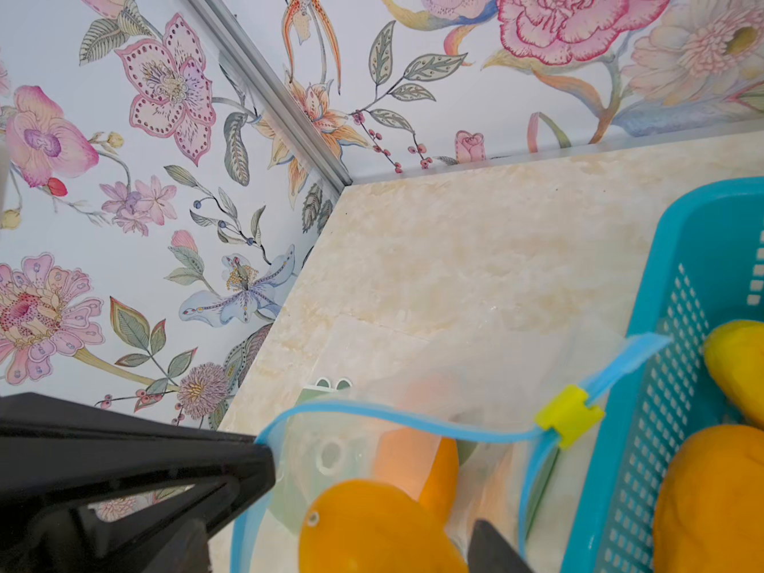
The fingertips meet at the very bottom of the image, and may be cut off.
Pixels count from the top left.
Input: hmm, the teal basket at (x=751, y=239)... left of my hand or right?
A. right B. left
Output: A. right
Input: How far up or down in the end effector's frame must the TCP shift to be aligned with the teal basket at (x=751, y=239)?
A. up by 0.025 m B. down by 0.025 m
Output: A. up by 0.025 m
